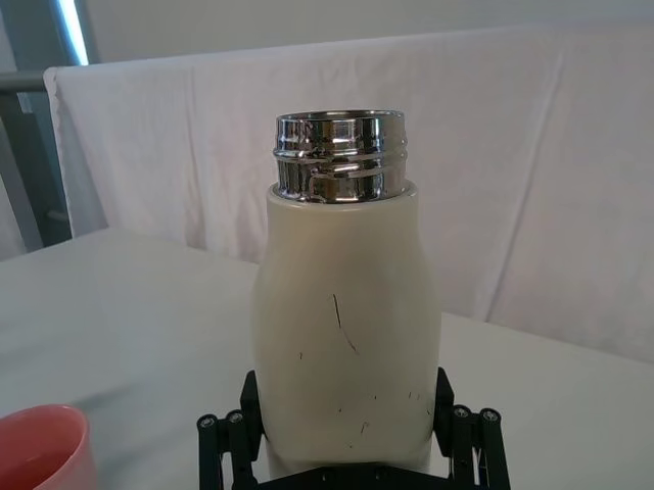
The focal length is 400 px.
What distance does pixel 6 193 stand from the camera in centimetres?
106.4

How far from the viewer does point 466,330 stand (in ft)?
1.474

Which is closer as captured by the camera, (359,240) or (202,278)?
(359,240)

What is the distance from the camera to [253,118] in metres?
0.604

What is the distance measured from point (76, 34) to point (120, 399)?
1.163 m

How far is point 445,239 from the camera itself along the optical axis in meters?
0.501

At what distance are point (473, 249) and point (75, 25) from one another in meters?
1.224

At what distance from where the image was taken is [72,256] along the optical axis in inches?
26.17

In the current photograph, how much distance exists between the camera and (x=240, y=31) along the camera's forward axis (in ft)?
2.675

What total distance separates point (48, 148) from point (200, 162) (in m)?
0.634

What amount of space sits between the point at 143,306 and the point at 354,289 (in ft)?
1.514

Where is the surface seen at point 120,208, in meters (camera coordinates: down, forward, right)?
(-0.091, 0.854, -0.450)

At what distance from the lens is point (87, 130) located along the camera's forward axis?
0.821 meters

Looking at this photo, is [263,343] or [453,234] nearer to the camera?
[263,343]

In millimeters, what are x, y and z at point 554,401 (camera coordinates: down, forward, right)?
(129, 343, 192)

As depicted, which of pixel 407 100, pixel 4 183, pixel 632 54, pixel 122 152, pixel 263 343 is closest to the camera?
pixel 263 343

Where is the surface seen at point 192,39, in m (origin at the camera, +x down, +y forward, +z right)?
(-0.477, 0.896, -0.310)

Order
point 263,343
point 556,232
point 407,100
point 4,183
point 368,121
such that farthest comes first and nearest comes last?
point 4,183 → point 407,100 → point 556,232 → point 263,343 → point 368,121

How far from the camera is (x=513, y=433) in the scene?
12.27 inches

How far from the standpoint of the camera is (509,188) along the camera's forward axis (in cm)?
44.4

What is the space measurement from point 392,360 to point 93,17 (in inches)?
50.92

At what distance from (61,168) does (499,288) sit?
0.893 meters

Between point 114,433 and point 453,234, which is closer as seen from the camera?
point 114,433
